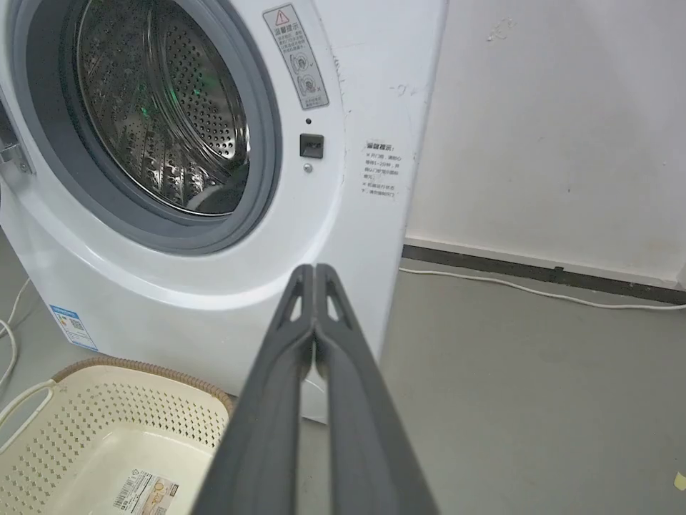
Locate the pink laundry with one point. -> Not visible
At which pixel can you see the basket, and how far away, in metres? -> x=136, y=415, 0.550 meters
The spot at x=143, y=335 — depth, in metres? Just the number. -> 0.556
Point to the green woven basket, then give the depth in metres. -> No green woven basket in this image
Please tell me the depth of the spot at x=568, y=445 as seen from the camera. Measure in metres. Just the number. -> 0.611
